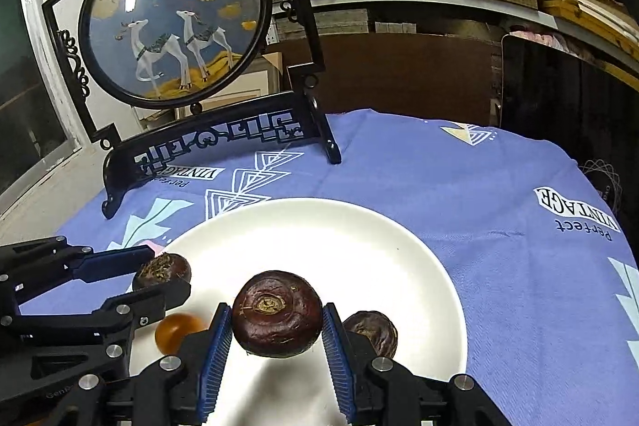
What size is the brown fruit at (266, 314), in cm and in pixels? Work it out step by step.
True size ≈ 3.8 cm
Edges: (232, 314), (322, 314)
Size in the image = 322 − 232 = 90 px
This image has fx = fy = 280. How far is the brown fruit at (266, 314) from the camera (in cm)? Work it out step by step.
Depth = focal length × true size / size in the image = 280 × 3.8 / 90 = 11.8 cm
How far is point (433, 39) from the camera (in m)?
0.660
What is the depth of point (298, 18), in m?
0.303
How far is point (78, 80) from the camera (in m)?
0.320
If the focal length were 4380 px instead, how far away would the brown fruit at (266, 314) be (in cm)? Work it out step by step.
Depth = focal length × true size / size in the image = 4380 × 3.8 / 90 = 184.9 cm
